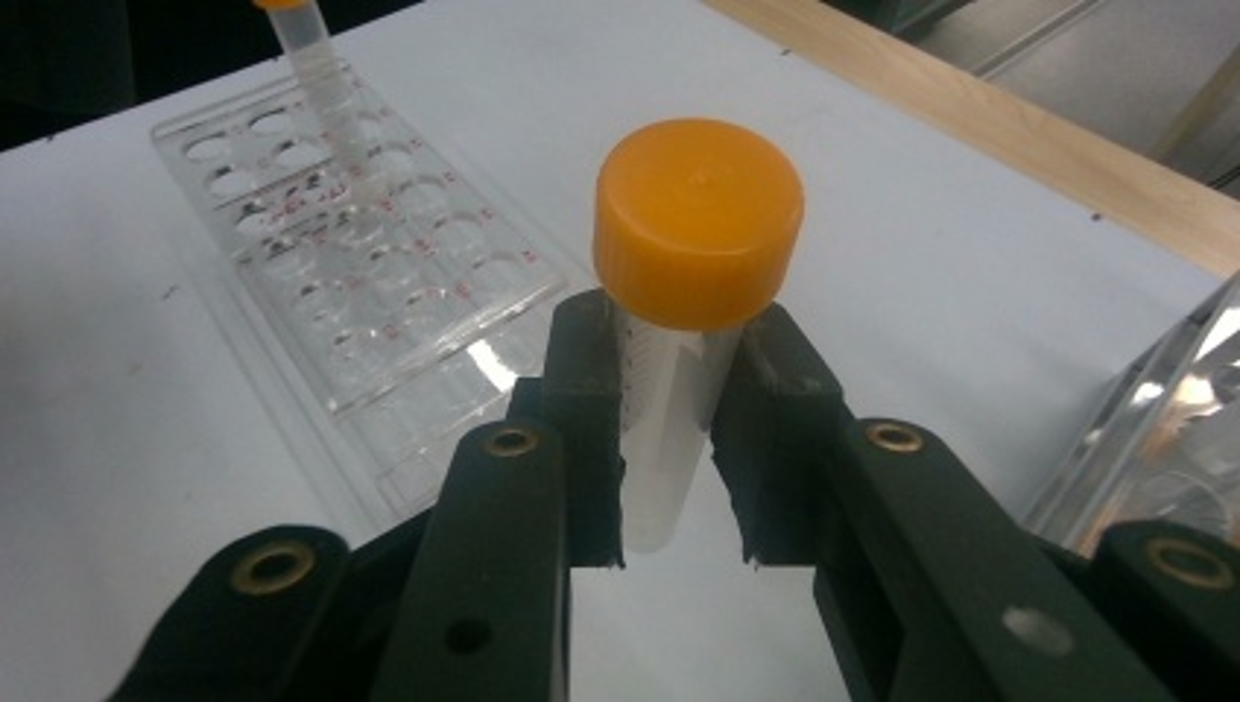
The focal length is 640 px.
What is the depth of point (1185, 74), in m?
1.657
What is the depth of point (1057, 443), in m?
0.241
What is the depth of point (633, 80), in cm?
37.8
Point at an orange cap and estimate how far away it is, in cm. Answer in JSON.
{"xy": [700, 206], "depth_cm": 5.5}
